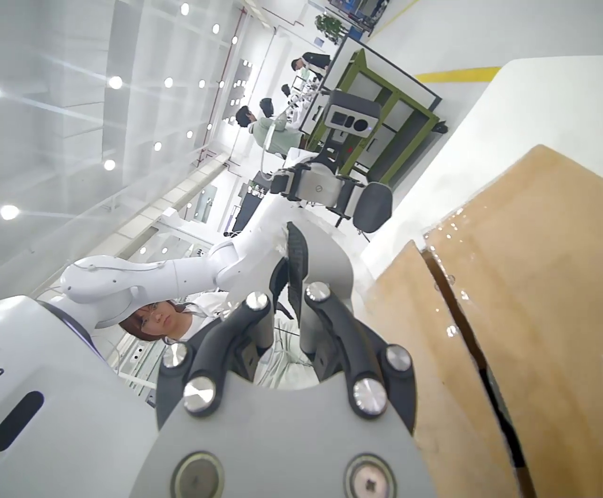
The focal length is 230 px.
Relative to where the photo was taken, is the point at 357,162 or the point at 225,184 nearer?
the point at 357,162

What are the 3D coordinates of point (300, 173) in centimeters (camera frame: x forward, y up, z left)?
(27.9, 8.5, -1.1)

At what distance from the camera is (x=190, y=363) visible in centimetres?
6.3

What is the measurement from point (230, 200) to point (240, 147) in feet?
4.704

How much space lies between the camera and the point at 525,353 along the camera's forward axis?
0.117m

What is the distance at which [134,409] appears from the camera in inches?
13.35

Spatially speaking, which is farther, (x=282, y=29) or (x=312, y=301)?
(x=282, y=29)

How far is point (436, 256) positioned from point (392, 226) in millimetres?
388

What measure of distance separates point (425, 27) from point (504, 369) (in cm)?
360.7

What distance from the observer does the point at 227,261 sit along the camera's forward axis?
51.0 cm

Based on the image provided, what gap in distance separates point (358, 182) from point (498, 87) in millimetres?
416

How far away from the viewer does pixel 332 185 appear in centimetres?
28.9

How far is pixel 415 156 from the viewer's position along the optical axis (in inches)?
62.31

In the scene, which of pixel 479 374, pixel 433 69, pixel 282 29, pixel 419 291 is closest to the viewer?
pixel 479 374

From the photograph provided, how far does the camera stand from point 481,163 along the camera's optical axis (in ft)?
1.251

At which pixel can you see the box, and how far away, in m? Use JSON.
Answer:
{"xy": [518, 282], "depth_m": 0.136}

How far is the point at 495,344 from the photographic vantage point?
13.4 cm

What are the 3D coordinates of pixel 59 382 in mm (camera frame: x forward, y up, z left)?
(267, -182, 297)
